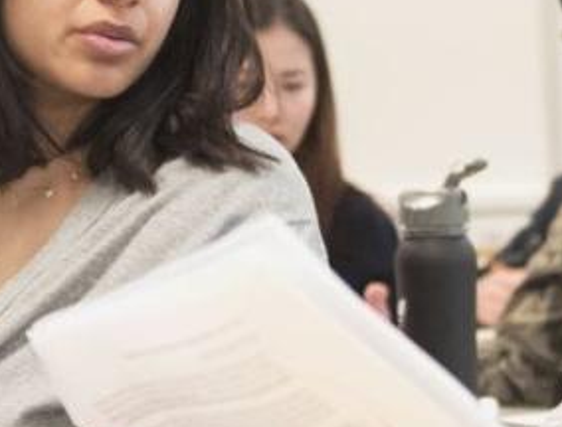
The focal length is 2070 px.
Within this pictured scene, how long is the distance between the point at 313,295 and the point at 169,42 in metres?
1.12

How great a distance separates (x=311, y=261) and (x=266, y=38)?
3.28 metres

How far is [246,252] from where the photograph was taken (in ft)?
2.95

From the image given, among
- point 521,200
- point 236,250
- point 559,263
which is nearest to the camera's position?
point 236,250

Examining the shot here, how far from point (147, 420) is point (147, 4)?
91 centimetres

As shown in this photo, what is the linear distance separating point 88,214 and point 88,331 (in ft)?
2.95

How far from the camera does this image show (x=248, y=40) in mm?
2044

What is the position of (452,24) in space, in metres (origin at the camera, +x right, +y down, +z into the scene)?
(0.56, -0.62, 6.83)

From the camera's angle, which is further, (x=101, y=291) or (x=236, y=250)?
(x=101, y=291)

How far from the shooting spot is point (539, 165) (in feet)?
21.9

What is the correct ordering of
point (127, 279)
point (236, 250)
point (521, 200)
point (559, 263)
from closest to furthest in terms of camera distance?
1. point (236, 250)
2. point (127, 279)
3. point (559, 263)
4. point (521, 200)

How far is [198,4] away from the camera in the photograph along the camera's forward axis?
201 cm

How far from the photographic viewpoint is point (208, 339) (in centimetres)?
95

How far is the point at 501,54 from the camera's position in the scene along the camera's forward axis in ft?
22.1

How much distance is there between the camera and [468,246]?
2.23 meters

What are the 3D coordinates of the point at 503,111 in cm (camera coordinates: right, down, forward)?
(72, -33, 672)

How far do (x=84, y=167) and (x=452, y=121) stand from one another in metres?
4.94

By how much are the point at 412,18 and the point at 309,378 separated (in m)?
6.02

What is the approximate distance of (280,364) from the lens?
3.10ft

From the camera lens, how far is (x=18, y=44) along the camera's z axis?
1.98m

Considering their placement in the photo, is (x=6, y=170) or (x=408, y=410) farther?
(x=6, y=170)

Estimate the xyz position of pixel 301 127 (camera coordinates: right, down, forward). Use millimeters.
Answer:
(41, -172, 4147)

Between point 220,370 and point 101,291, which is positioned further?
point 101,291
